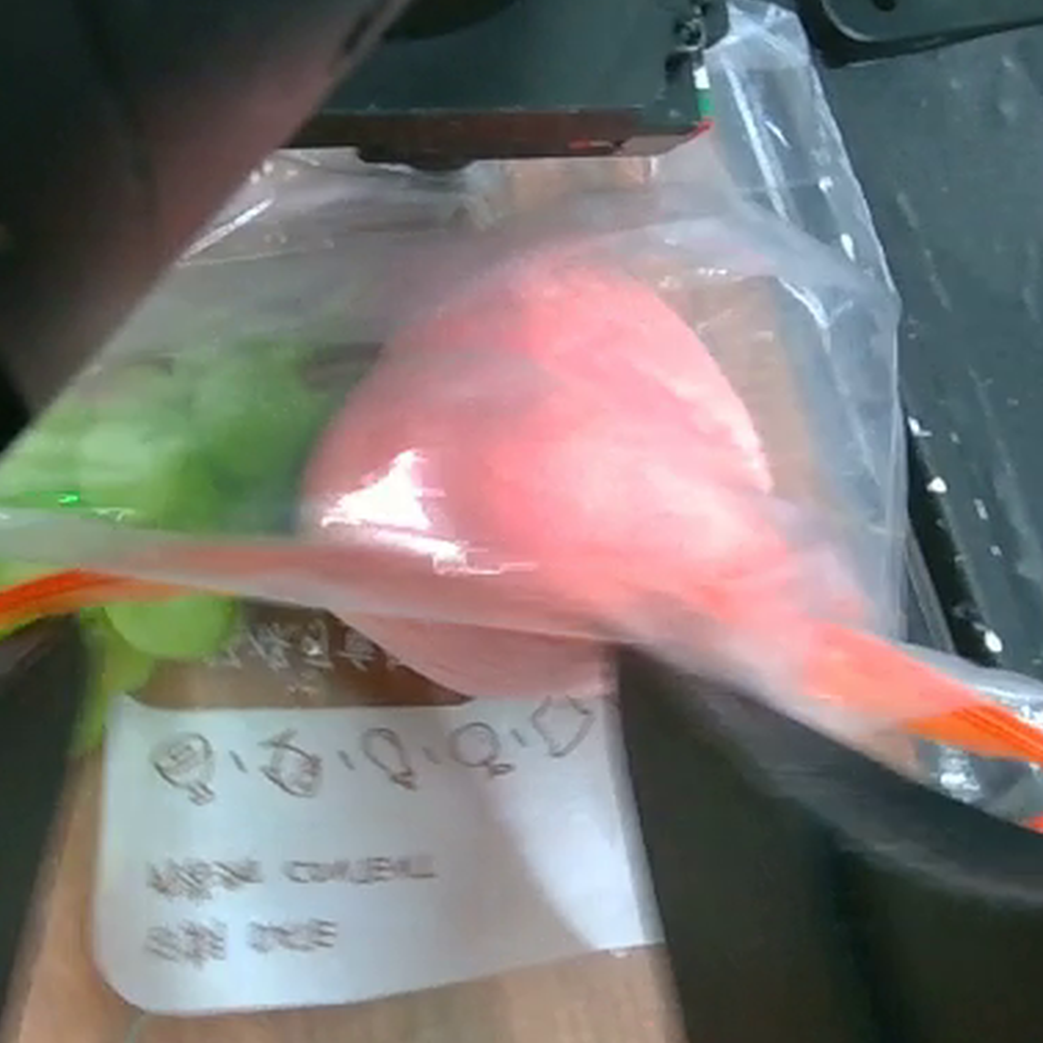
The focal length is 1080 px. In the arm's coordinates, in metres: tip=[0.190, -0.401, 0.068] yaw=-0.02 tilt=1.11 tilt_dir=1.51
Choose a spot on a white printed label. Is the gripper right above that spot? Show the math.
White printed label: at (293, 859)
Spot straight below the gripper: (331, 669)
Gap right in the picture ≈ -0.005 m
Gap up in the picture ≈ -0.034 m
Picture right, in the arm's axes = (cos(yaw), sin(yaw)) = (cos(-0.02), sin(-0.02)) = (1.000, -0.020)
Picture up, in the arm's axes = (-sin(yaw), cos(yaw)) = (0.020, 1.000)
Move = gap right · picture right + gap up · picture up = -0.005 · (1.000, -0.020) + (-0.034) · (0.020, 1.000) = (-0.006, -0.034) m
Goal = tip + move = (0.190, -0.401) + (-0.006, -0.034) = (0.184, -0.435) m
Length of the move = √((-0.006)² + (-0.034)²) = 0.035 m
Lined up (within 0.02 m)? 0.035 ≥ 0.02, so no
